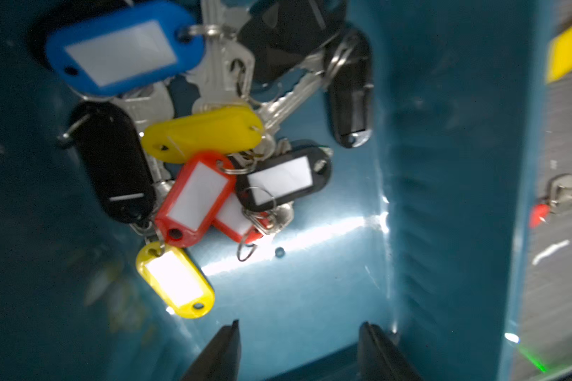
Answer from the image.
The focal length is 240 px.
What's the planar correction from the current tool axis to the small yellow-tagged key at [169, 271]? Answer in centimetres. A rough figure will do. Digits only. Count right and up as positive.
[-6, 1]

What's the planar correction from the current tool axis to the red-tagged key at [202, 188]? Answer in centimetres. A rough figure will do. Digits only. Positive means right and up.
[-4, 5]

What's the planar correction from the current tool axis to the blue tag at [117, 52]? Answer in centimetres. A rough figure will do. Digits only. Positive means right and up.
[-6, 10]

how far in front of the tool tip is the small yellow-tagged key at [169, 271], along the approach
Answer in centimetres. A rough figure will do. Digits only.
3

What's the approach distance from the fingertips to the red-tagged key at [202, 188]? Answer in centimetres. A rough figure will do. Digits only.
3

